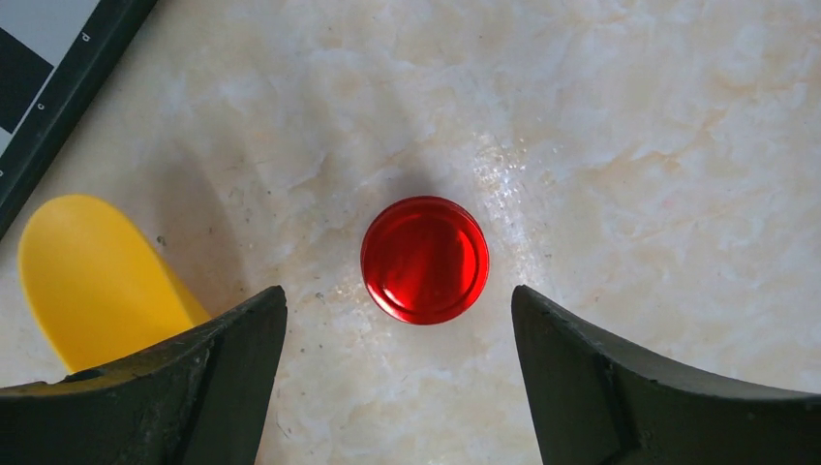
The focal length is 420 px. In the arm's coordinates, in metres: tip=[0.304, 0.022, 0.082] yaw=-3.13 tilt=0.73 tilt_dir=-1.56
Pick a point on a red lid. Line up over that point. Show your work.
Red lid: pixel (426, 262)
Where the gripper would land: (400, 261)
Offset right in the picture ≈ 0.012 m
Offset up in the picture ≈ 0.001 m
Picture right, in the arm's axes = (cos(yaw), sin(yaw)) = (cos(-3.13), sin(-3.13)) = (-1.000, -0.012)
Picture up, in the arm's axes = (-sin(yaw), cos(yaw)) = (0.012, -1.000)
Move = offset right * picture right + offset up * picture up = 0.012 * (-1.000, -0.012) + 0.001 * (0.012, -1.000) = (-0.012, -0.001) m
Target = tip + move = (0.304, 0.022) + (-0.012, -0.001) = (0.292, 0.021) m
Distance to move = sqrt((-0.012)^2 + (-0.001)^2) = 0.012 m
Already lined up (within 0.02 m)? 0.012 < 0.02, so yes
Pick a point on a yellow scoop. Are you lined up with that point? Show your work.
Yellow scoop: pixel (112, 304)
Where the gripper would land: (400, 261)
Offset right in the picture ≈ -0.120 m
Offset up in the picture ≈ -0.013 m
Picture right, in the arm's axes = (cos(yaw), sin(yaw)) = (cos(-3.13), sin(-3.13)) = (-1.000, -0.012)
Picture up, in the arm's axes = (-sin(yaw), cos(yaw)) = (0.012, -1.000)
Move = offset right * picture right + offset up * picture up = -0.120 * (-1.000, -0.012) + (-0.013) * (0.012, -1.000) = (0.120, 0.014) m
Target = tip + move = (0.304, 0.022) + (0.120, 0.014) = (0.424, 0.036) m
Distance to move = sqrt(0.120^2 + 0.014^2) = 0.121 m
Lined up (within 0.02 m)? 0.121 >= 0.02, so no
